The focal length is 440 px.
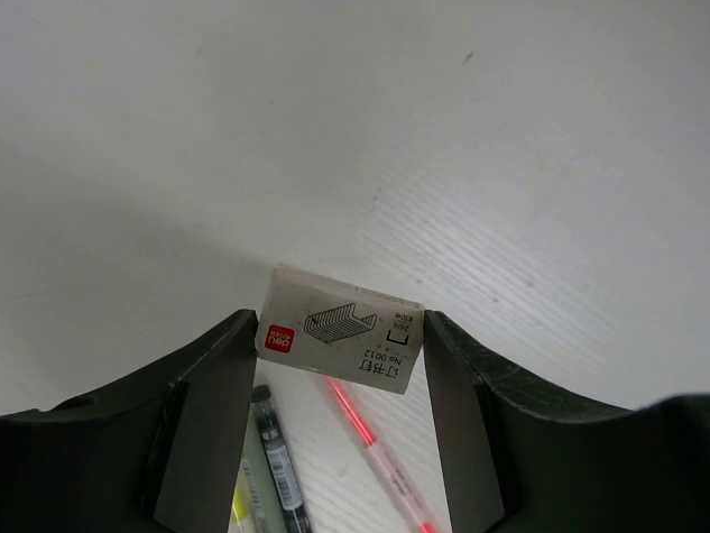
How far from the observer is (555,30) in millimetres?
214

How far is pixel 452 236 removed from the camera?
0.211 metres

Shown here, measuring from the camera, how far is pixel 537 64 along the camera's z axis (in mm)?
213

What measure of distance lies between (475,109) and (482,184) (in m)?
0.036

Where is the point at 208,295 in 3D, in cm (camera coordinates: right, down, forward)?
(-6.6, 1.3, 19.7)

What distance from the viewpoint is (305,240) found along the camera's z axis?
20.2 centimetres

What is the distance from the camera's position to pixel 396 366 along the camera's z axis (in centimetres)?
14.2

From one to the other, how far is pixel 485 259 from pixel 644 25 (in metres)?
0.144

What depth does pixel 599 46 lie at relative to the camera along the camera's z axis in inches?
8.55

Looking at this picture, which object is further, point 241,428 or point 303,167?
point 303,167

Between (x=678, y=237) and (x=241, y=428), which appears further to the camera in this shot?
(x=678, y=237)

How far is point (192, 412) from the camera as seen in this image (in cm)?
8.7

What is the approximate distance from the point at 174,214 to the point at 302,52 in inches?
3.66

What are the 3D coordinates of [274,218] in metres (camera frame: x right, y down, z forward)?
(-0.037, -0.022, 0.200)

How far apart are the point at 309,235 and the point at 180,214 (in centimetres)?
5.7

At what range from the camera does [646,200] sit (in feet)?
0.734

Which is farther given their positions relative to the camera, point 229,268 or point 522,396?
point 229,268
